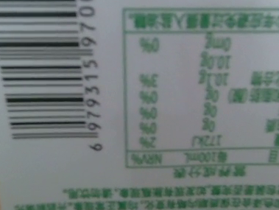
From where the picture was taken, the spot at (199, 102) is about 48 millimeters away.
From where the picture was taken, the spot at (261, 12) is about 43 millimeters away.
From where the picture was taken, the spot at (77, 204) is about 54 millimeters away.
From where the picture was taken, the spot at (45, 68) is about 46 millimeters away.
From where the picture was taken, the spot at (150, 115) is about 49 millimeters away.
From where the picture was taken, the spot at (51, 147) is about 51 millimeters away.
